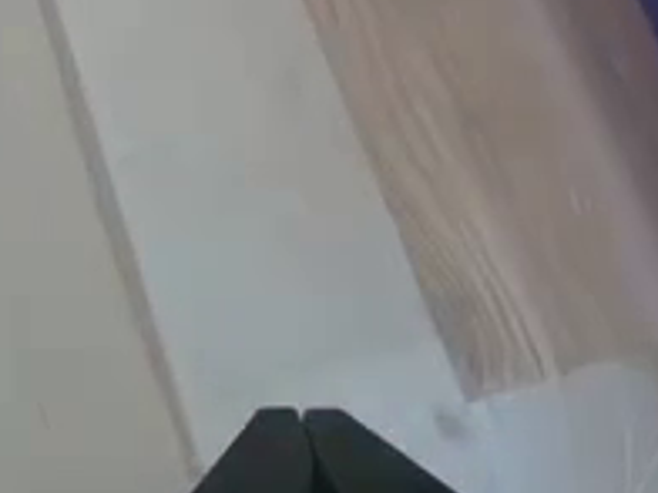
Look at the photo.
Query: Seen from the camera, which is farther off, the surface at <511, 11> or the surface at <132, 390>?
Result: the surface at <511, 11>
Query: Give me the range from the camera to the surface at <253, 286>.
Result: 18.0 cm
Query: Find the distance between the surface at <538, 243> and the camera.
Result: 19.1 cm
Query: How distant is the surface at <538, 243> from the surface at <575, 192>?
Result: 1.2 cm
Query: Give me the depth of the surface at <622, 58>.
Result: 20.9 cm
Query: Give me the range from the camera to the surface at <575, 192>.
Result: 19.6 cm
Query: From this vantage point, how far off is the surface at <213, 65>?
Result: 19.6 cm
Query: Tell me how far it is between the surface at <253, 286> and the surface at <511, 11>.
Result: 7.5 cm
